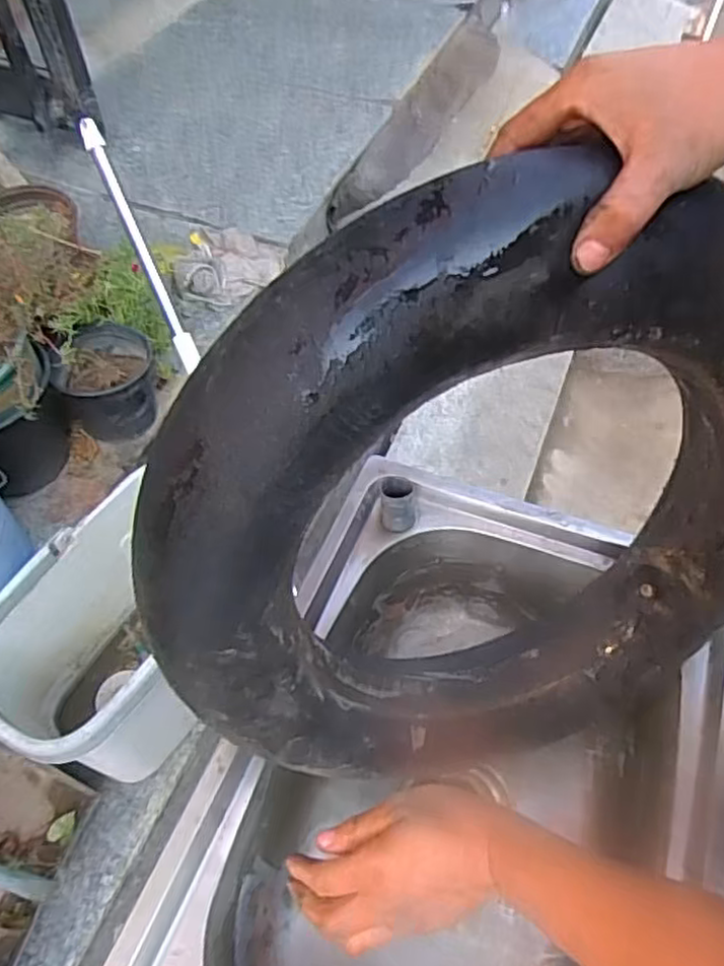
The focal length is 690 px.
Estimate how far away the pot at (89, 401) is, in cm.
110.0
